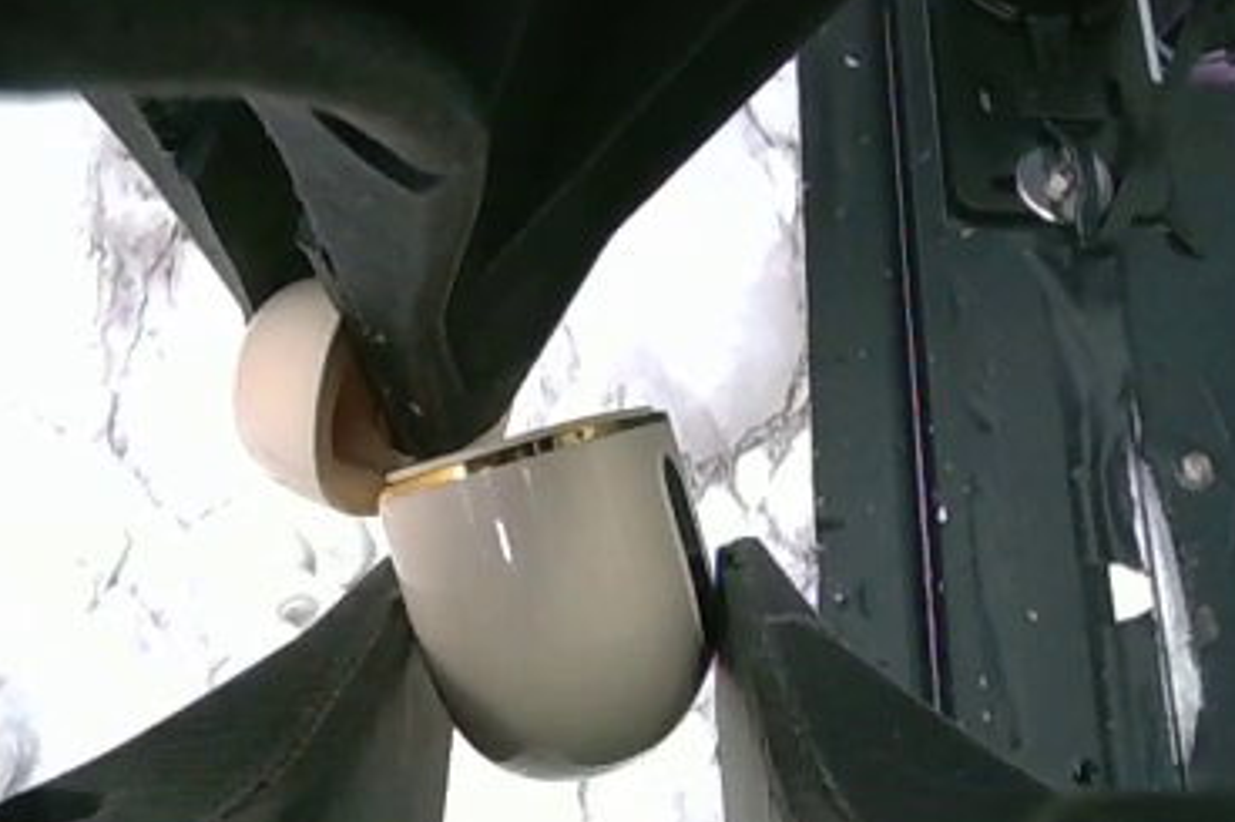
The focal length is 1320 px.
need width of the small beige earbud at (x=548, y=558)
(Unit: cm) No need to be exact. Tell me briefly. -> Around 3 centimeters across.
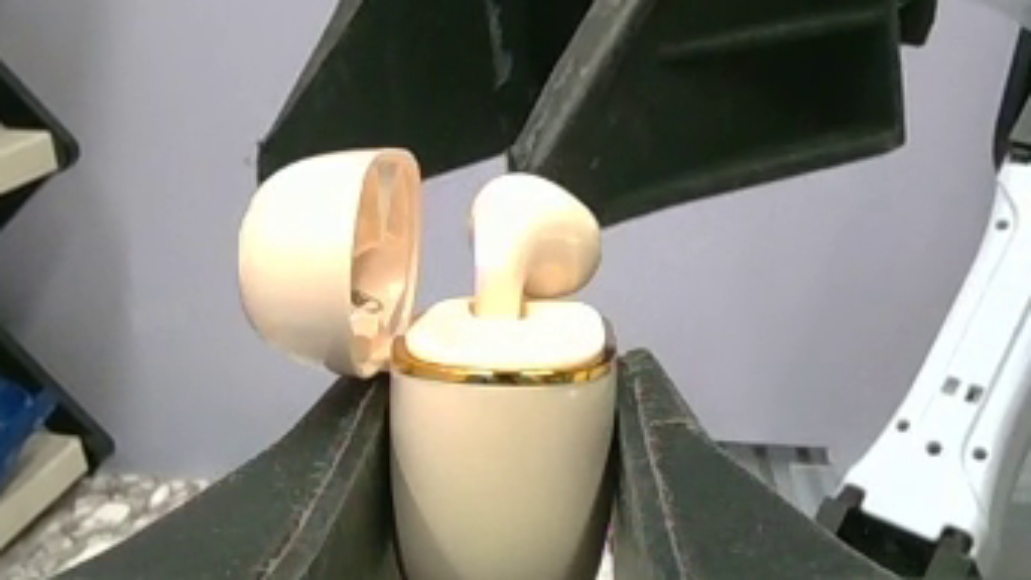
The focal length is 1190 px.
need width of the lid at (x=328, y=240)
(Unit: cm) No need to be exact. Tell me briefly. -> Around 2 centimeters across.
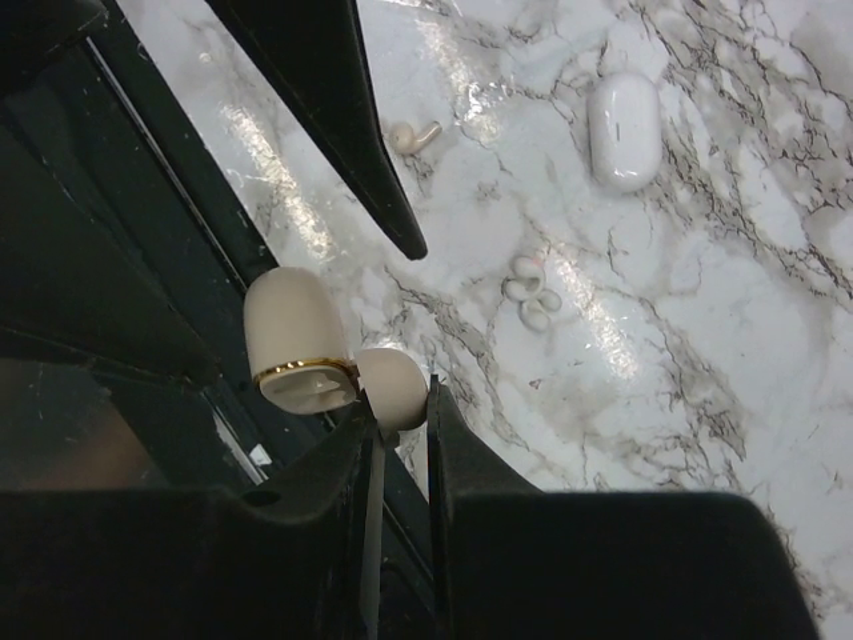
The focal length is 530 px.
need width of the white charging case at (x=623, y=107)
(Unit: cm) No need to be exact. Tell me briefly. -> Around 4 centimeters across.
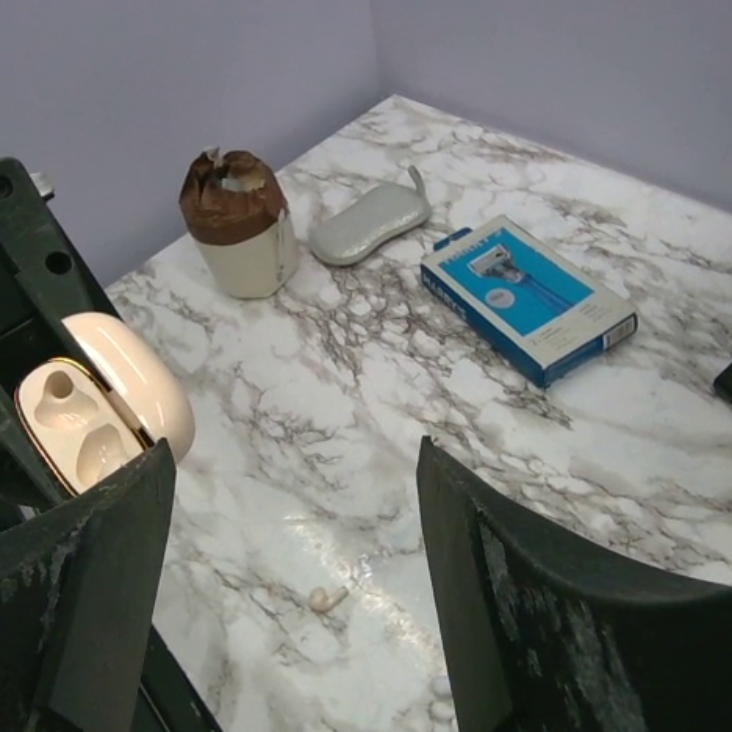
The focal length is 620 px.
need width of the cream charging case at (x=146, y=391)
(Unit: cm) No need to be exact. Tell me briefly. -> Around 2 centimeters across.
